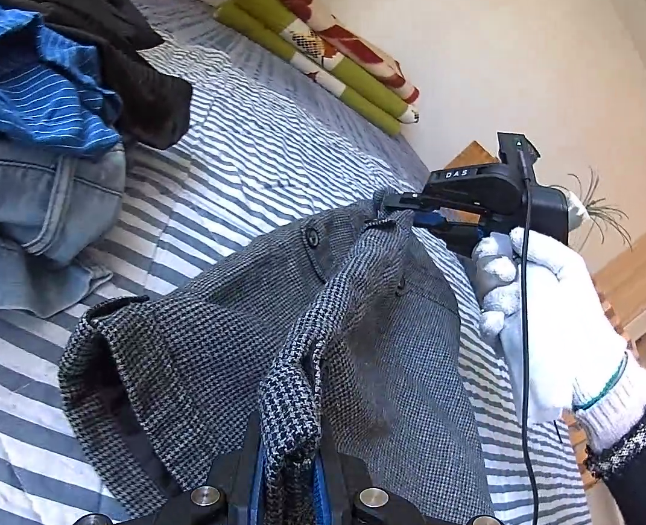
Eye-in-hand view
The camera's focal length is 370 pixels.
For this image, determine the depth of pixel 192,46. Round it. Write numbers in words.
sixty-one centimetres
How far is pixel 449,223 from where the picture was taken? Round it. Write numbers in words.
thirty-six centimetres
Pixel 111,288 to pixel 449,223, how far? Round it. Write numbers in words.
thirty centimetres
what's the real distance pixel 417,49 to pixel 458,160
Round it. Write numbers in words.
sixty-one centimetres
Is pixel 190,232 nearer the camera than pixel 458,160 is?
yes
